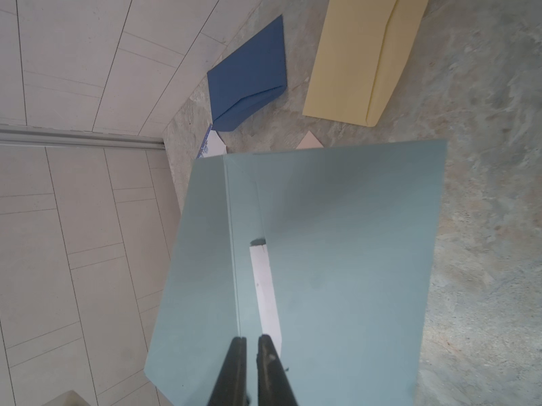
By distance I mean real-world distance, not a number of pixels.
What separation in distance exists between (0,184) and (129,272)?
0.351 metres

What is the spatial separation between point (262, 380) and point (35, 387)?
28.05 inches

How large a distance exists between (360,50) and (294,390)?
14.94 inches

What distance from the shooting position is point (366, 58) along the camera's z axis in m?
0.333

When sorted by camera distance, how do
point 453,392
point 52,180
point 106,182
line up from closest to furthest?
point 453,392
point 52,180
point 106,182

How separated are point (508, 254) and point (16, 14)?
698 mm

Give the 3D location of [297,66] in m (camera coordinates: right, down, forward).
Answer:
(0.043, -0.214, 0.403)

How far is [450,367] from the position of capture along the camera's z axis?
307 millimetres

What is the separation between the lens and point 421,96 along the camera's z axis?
30.2 centimetres

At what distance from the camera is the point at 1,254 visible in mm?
450

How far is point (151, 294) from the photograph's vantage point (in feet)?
2.130

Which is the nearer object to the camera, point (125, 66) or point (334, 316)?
point (334, 316)

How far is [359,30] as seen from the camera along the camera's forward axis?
336 millimetres

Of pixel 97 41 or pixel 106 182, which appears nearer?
pixel 97 41

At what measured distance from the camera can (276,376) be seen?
68 mm

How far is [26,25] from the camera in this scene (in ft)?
1.079

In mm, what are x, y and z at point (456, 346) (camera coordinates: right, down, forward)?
(233, 170, 302)
